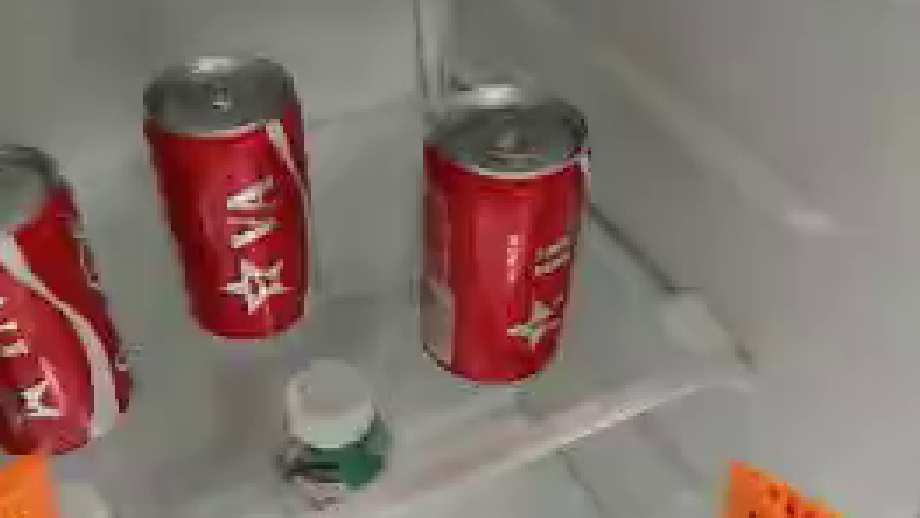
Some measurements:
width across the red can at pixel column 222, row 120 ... 5 cm.
